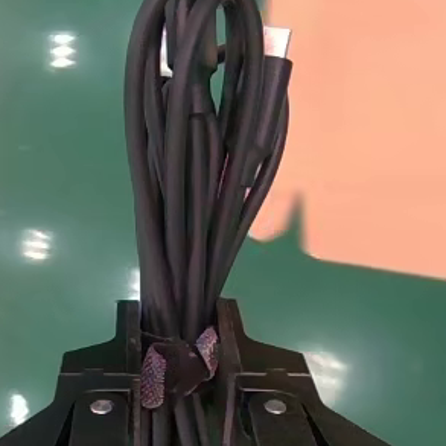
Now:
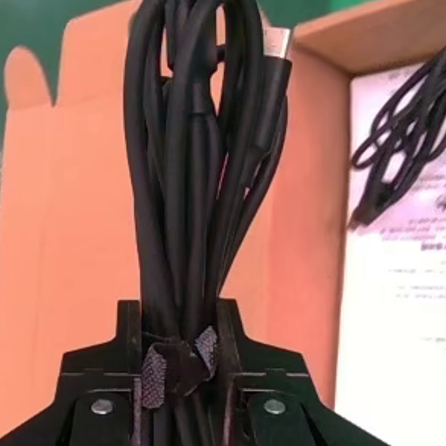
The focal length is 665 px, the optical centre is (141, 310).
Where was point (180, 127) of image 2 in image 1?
moved
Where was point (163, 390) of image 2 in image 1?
moved
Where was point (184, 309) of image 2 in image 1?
moved
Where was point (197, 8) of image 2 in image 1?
moved
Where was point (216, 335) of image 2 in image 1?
on the gripper
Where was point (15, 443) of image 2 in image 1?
on the gripper
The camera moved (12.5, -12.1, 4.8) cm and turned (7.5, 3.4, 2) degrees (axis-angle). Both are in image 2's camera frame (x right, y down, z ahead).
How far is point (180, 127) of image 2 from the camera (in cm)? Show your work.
In image 1: it moved, so can't triangulate
Depth by eye ≈ 14.3 cm
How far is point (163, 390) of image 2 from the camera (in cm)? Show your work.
In image 1: it moved, so can't triangulate
Depth by eye ≈ 15.3 cm
